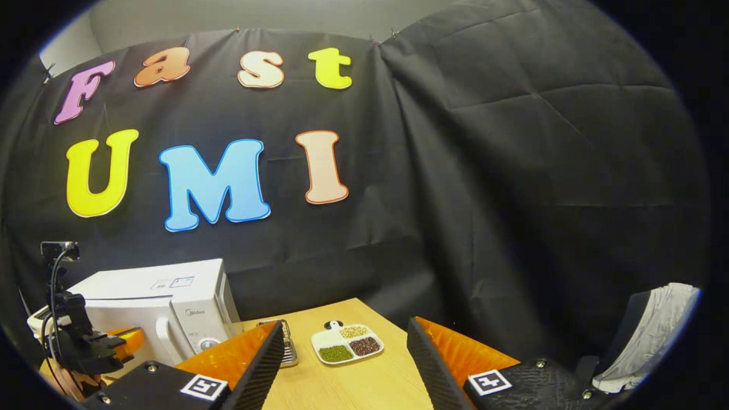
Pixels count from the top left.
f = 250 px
Which is closer to the camera if you compare the surface at (168, 279) and the surface at (450, 229)?

The surface at (168, 279)

If I drew a straight line from the surface at (429, 241) to the surface at (501, 332), how long would it be?

47 centimetres

Is it the surface at (501, 332) or the surface at (429, 241) that's farther from the camera?

The surface at (429, 241)

Which of the surface at (516, 185) or the surface at (337, 248) is the shorter distance from the camera?

The surface at (516, 185)

What's the camera depth reading for the surface at (498, 66)?

59 centimetres

